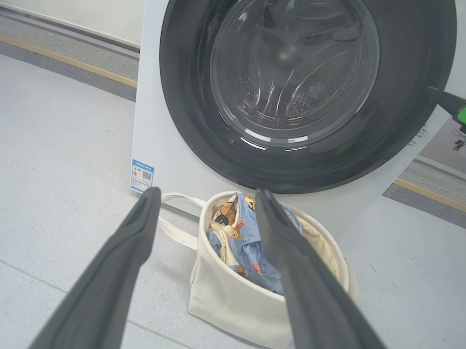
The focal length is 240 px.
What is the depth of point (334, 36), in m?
0.386
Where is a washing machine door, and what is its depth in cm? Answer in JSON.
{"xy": [410, 73], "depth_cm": 35.0}
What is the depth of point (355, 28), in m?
0.364
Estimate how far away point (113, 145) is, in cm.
95.3
